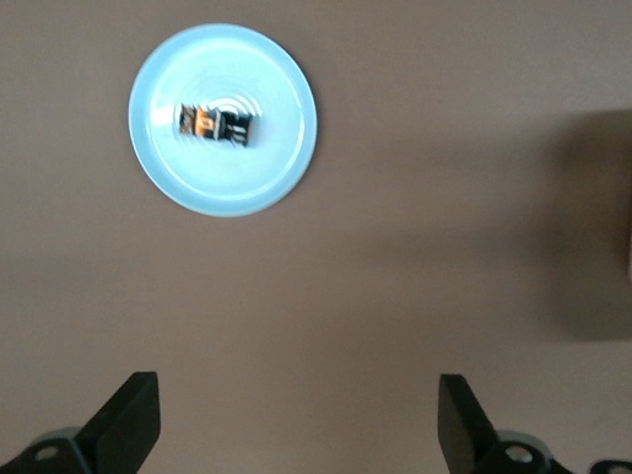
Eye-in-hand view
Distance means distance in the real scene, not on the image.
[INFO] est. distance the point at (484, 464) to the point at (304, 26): 44.8 centimeters
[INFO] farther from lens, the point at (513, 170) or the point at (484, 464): The point at (513, 170)
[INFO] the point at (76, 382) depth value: 55.1 centimeters
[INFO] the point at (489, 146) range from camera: 49.0 centimeters
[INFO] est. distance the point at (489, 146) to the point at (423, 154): 6.9 centimeters
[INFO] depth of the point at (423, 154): 49.2 centimeters
